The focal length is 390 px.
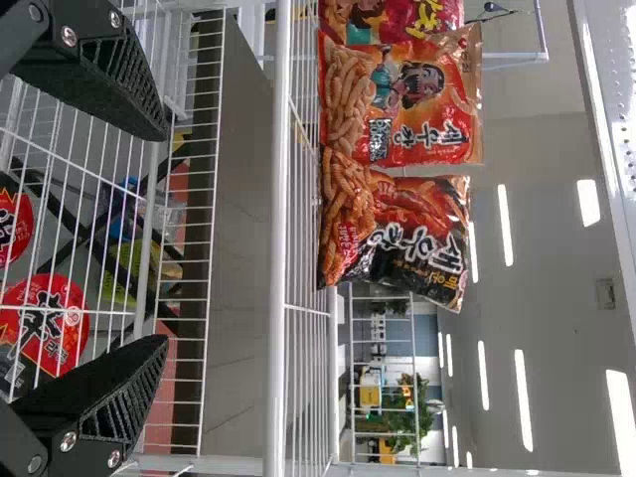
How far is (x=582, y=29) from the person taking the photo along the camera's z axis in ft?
1.75

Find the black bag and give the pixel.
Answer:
[397, 234]

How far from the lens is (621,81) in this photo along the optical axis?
51.3 cm

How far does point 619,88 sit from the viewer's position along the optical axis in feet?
1.68

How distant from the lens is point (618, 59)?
1.710 feet
